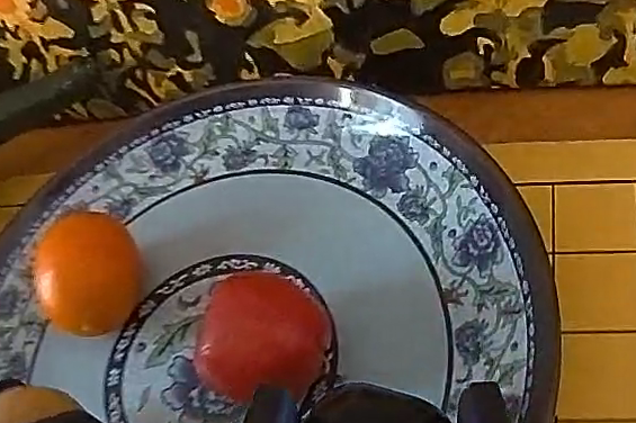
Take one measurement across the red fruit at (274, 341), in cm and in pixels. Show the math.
Real size ≈ 2.8 cm
Opposite edges: (201, 324), (325, 354)
Apparent size = √((325 - 201)² + (354 - 324)²) = 128 px
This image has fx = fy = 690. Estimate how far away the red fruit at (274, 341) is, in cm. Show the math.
Depth = focal length · real size / apparent size = 690 · 2.8 / 128 = 15.1 cm
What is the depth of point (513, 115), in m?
0.210
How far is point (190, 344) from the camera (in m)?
0.179
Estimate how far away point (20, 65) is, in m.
0.240
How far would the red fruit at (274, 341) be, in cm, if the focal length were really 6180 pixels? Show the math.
Depth = focal length · real size / apparent size = 6180 · 2.8 / 128 = 135.2 cm
